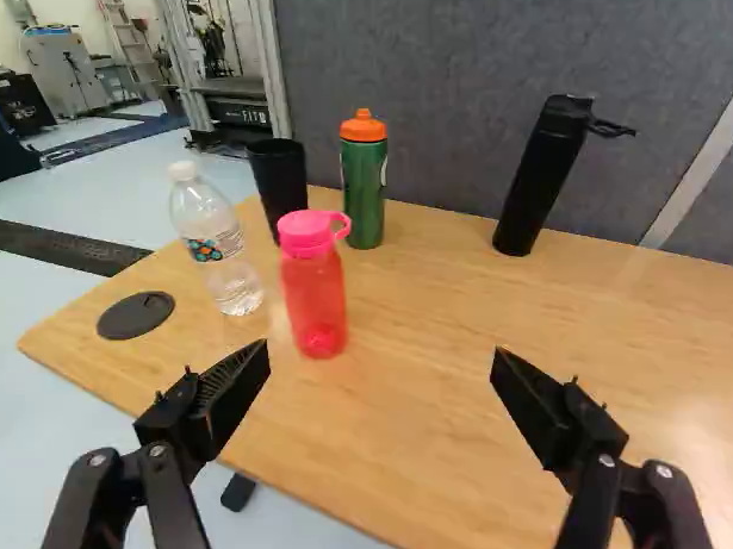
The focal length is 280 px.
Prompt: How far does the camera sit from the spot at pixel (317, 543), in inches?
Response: 26.0 inches

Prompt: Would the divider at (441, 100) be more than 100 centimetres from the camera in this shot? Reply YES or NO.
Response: NO

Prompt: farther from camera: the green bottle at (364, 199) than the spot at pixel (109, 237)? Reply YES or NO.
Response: NO

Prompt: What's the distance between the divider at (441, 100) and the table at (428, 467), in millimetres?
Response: 632 millimetres

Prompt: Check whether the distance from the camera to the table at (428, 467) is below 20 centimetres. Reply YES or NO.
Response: NO

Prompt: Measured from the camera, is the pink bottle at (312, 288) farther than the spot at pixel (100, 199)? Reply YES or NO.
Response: NO

